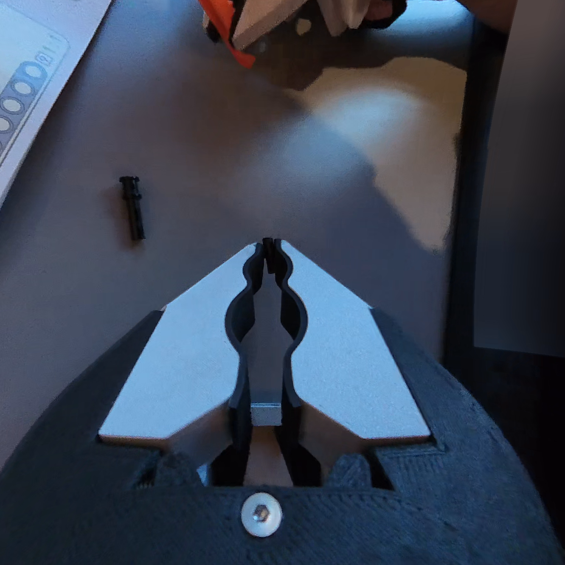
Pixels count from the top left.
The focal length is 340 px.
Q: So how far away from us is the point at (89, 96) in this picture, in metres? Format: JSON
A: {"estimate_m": 0.13}
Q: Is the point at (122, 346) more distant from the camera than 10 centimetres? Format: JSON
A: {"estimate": false}
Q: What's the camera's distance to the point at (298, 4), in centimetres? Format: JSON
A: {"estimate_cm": 12}
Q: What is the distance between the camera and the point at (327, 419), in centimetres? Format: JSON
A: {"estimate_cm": 7}
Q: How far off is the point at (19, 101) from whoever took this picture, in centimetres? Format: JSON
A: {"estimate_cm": 11}
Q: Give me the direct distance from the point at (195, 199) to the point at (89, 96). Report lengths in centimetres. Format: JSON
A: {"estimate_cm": 5}
